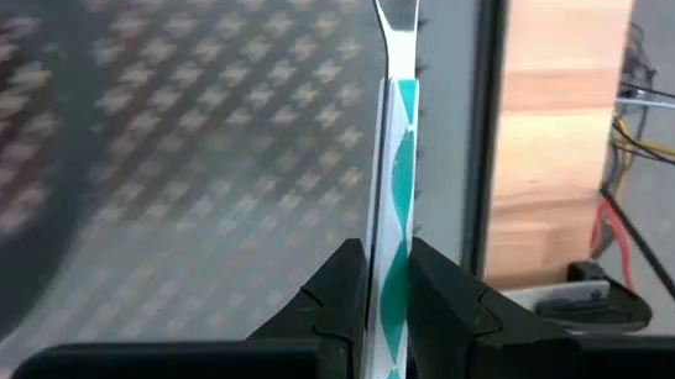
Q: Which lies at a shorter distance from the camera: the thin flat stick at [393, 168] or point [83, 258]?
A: thin flat stick at [393, 168]
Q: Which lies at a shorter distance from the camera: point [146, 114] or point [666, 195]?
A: point [146, 114]
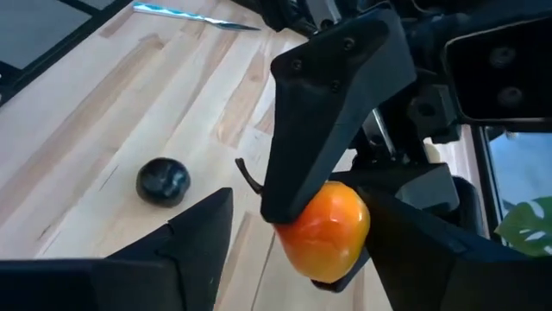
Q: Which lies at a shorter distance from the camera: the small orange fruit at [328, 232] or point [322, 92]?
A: small orange fruit at [328, 232]
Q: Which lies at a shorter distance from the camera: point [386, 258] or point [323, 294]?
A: point [386, 258]
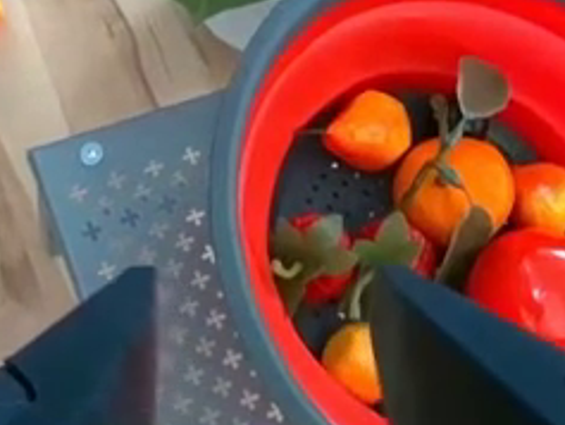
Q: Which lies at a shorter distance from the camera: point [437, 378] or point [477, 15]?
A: point [437, 378]
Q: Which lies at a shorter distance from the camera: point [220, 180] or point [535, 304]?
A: point [220, 180]
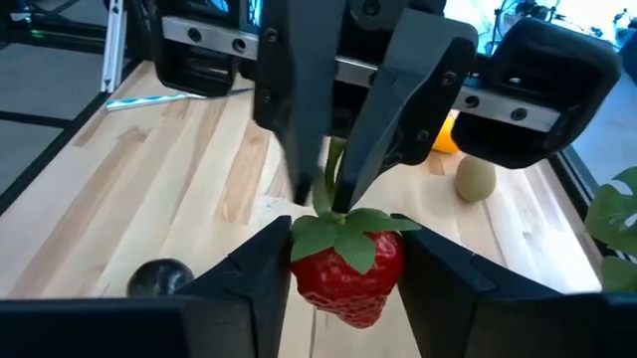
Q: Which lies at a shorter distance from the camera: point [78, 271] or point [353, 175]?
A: point [353, 175]
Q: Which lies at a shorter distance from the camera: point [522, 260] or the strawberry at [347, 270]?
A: strawberry at [347, 270]
